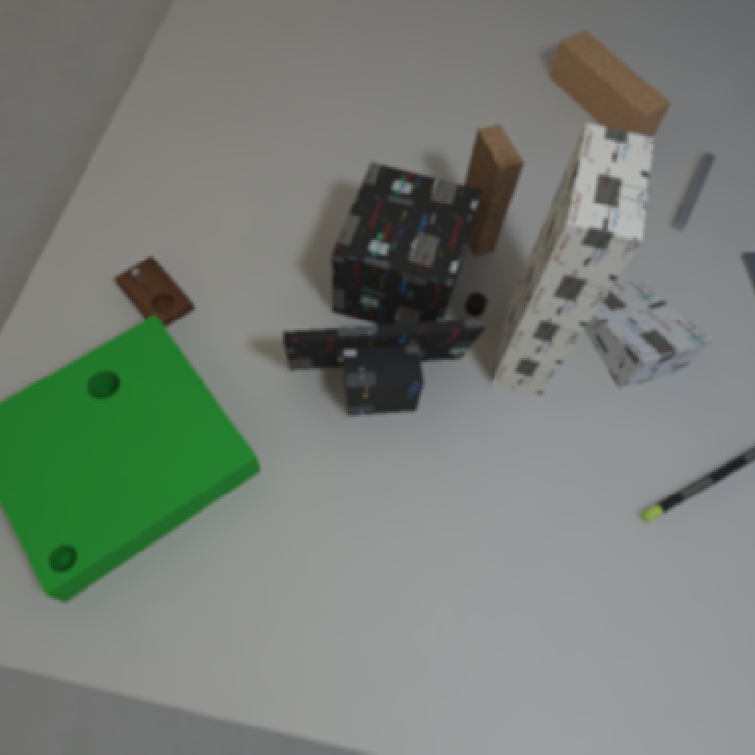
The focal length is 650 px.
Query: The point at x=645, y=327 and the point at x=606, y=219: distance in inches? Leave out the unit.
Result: 8
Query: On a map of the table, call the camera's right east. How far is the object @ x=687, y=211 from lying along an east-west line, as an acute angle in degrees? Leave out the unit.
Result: 62
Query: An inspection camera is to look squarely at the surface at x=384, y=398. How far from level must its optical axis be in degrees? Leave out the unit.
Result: 0
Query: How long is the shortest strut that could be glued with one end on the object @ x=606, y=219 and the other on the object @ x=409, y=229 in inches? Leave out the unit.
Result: 2
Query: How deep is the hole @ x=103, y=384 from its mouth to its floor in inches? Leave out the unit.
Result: 1
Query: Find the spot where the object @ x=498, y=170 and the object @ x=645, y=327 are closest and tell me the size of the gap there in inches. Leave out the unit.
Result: 2
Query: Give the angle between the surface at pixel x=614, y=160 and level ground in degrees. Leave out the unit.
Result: 0
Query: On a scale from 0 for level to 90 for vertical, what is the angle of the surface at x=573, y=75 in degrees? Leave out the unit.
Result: 90
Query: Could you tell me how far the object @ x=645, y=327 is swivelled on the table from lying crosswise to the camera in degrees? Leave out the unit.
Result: 70
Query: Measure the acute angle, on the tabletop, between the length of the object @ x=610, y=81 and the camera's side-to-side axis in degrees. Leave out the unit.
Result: 58
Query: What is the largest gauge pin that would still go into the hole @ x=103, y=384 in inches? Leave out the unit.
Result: 1
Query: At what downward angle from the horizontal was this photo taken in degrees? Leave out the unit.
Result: 63
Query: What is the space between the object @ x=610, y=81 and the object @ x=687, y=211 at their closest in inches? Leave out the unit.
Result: 2
